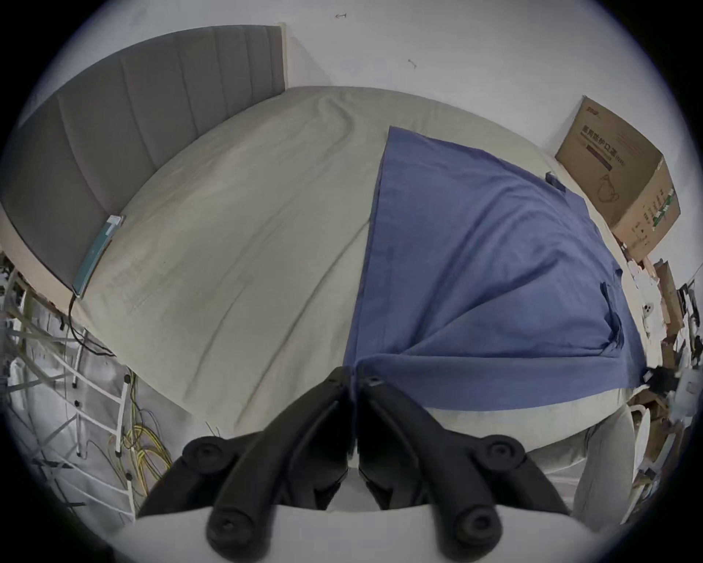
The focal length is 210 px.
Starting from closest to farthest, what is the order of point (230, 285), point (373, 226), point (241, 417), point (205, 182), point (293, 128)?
point (241, 417)
point (230, 285)
point (373, 226)
point (205, 182)
point (293, 128)

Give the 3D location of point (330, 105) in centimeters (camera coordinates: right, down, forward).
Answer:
(-5.8, -48.5, 43.6)

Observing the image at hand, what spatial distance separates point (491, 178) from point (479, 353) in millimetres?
316

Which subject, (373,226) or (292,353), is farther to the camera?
(373,226)

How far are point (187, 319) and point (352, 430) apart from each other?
0.167 meters

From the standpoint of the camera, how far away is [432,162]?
286 millimetres

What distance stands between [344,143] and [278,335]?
0.314m

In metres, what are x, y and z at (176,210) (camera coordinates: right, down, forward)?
(-0.247, -0.102, 0.213)

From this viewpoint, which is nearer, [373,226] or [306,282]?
[306,282]

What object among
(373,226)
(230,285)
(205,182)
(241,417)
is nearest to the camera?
(241,417)

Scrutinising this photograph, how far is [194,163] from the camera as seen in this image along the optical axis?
0.281 m

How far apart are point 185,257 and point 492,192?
42.9cm

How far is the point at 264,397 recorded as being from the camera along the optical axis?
12.7 centimetres

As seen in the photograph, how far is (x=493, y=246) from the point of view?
20.3cm

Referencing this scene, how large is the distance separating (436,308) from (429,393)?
70mm

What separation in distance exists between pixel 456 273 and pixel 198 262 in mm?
258

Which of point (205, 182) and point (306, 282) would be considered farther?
point (205, 182)

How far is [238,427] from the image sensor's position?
114mm

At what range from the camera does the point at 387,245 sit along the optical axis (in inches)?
7.60

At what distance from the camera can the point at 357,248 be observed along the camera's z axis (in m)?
0.190

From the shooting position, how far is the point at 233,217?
0.206 m

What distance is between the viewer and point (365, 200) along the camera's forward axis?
0.223 m

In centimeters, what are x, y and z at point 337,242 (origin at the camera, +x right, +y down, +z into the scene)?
(-1.3, -3.7, 19.2)
